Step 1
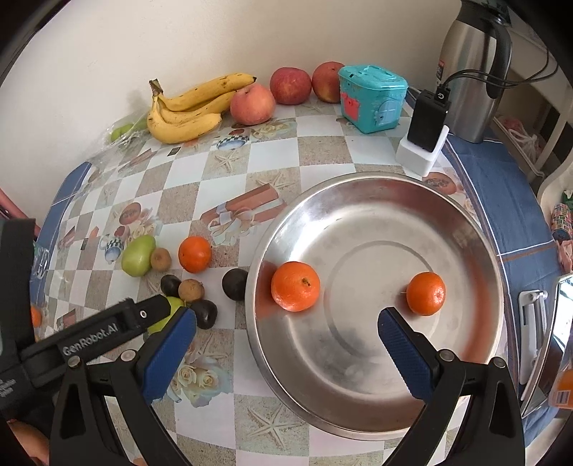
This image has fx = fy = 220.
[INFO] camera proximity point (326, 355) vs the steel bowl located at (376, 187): Point (326, 355).
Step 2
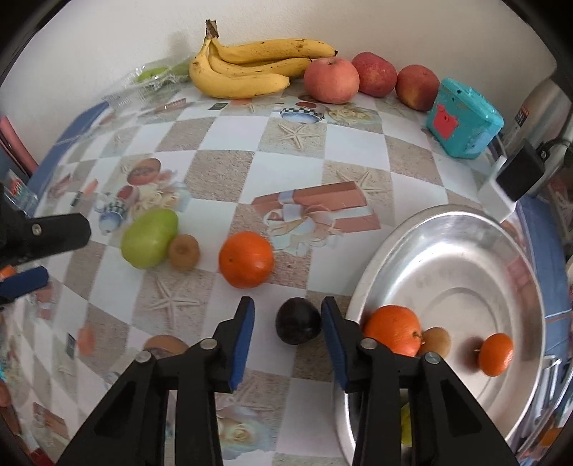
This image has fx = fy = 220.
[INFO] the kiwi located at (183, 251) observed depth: 14.3 centimeters.
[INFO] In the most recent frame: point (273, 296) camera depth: 14.9 centimeters.
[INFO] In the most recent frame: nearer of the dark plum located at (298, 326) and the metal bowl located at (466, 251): The dark plum.
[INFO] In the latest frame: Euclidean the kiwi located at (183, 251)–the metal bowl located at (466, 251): 23.4 centimeters.
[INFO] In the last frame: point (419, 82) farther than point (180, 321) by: 6.1 centimeters.
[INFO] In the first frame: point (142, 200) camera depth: 28.5 centimeters.
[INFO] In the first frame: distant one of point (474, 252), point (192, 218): Point (192, 218).
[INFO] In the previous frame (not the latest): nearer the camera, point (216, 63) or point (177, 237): Point (177, 237).
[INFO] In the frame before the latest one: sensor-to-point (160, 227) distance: 25.4 centimeters.
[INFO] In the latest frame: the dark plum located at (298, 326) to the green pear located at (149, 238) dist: 11.7 centimeters.
